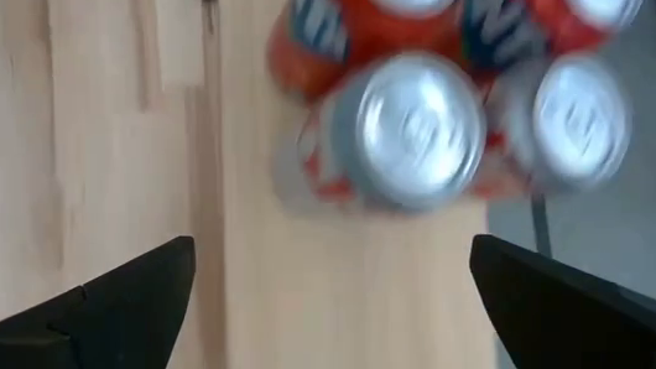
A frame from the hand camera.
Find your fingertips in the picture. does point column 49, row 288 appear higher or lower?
In the picture, point column 49, row 288 appears lower than the fingertips.
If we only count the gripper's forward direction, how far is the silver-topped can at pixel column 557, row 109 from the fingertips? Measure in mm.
80mm from the fingertips.
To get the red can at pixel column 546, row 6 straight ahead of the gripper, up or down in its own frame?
The gripper should go up.
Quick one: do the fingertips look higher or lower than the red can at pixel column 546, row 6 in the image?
The fingertips are lower in the image.
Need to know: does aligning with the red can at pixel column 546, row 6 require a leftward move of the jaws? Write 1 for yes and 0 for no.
0
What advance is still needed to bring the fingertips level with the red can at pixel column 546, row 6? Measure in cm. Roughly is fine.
Close to 11cm.
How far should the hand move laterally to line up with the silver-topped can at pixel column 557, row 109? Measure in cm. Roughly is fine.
10cm to the right.
